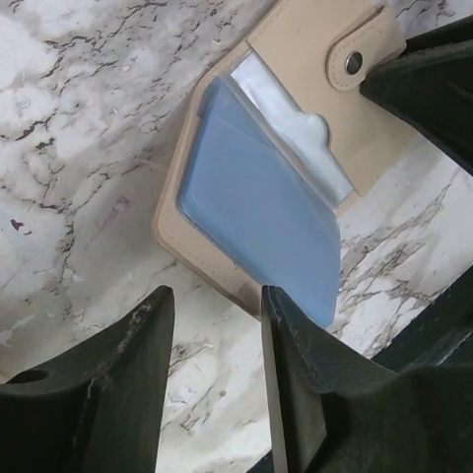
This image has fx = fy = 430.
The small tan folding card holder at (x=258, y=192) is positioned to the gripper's right.
